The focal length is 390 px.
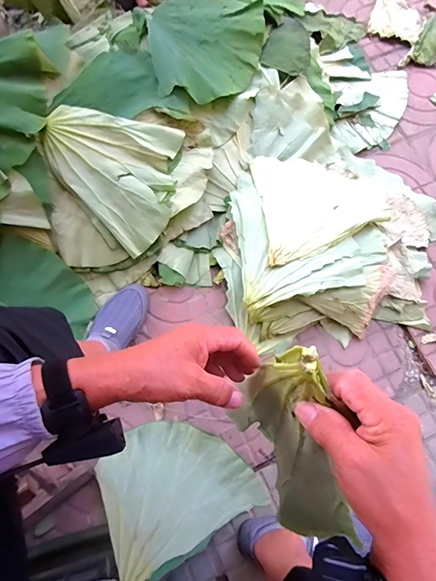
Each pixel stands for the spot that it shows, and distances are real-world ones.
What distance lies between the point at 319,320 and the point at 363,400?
0.631 meters

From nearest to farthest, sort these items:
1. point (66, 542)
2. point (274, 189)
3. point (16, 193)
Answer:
point (66, 542) → point (16, 193) → point (274, 189)

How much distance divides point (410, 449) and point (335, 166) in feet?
2.924

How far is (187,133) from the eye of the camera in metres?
0.979

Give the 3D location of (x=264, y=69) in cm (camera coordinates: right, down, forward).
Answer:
(12.4, -57.6, 105.9)

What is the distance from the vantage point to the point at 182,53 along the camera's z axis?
1.010 meters

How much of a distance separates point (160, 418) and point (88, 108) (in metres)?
0.730

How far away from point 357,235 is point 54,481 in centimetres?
83.2

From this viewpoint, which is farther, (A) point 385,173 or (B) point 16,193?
(A) point 385,173

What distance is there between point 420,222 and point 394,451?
0.869 meters

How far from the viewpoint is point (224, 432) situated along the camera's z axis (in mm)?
813

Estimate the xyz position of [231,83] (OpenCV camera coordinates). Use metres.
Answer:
(0.038, -0.523, 1.027)

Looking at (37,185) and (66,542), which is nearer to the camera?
(66,542)

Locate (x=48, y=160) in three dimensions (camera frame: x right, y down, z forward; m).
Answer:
(-0.377, -0.287, 0.905)

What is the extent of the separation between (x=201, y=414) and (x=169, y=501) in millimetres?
182

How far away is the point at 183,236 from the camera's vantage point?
3.111 feet

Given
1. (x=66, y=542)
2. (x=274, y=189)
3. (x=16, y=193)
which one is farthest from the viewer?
(x=274, y=189)

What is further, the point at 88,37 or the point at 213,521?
the point at 88,37

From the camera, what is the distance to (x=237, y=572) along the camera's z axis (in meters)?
0.727

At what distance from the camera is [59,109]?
93.6cm

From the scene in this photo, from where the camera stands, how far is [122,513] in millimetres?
697

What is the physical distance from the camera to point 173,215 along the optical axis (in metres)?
0.904

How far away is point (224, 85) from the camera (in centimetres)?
101.9
